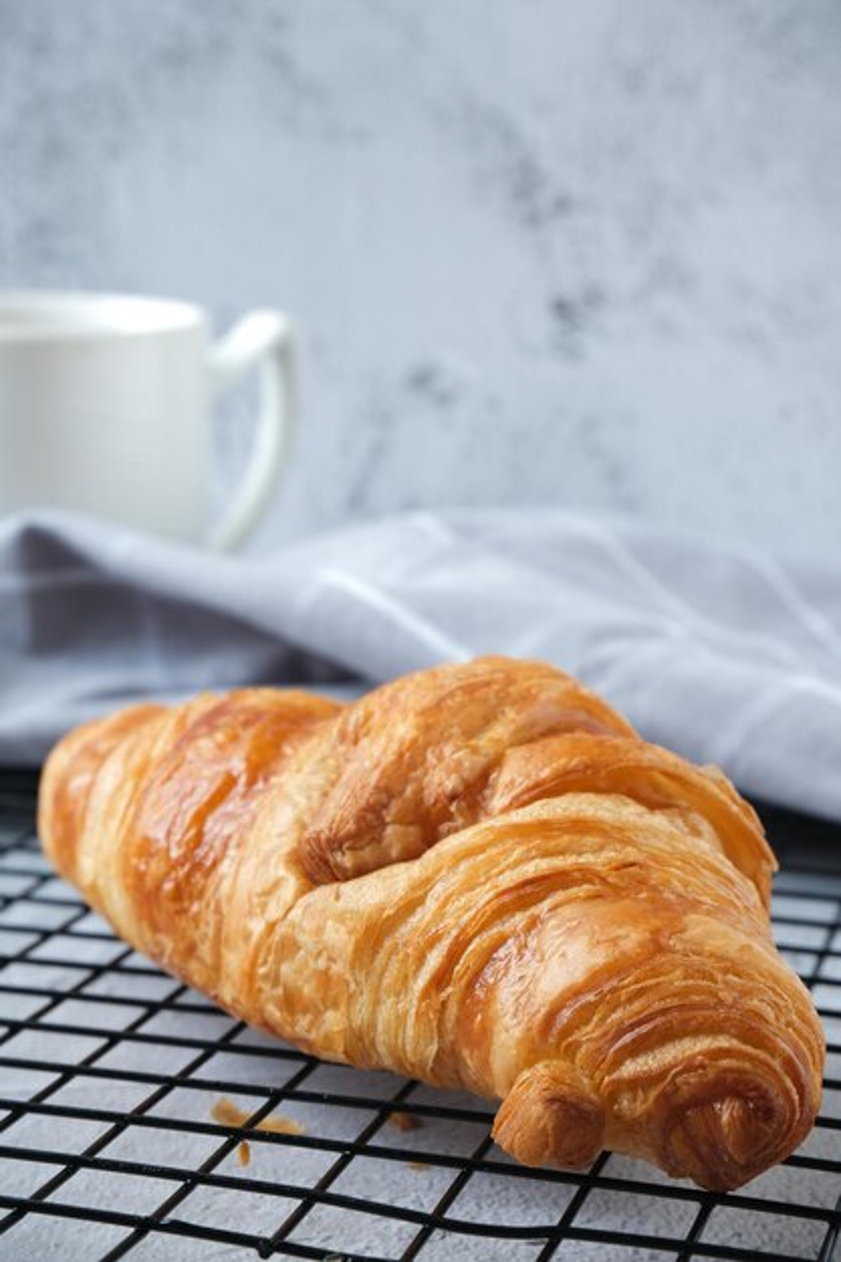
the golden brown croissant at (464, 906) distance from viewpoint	459 mm
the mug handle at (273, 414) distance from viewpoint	857 mm
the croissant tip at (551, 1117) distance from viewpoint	430 mm
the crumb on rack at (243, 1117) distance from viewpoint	487 mm
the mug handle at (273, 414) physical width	24 mm
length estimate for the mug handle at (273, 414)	69 mm
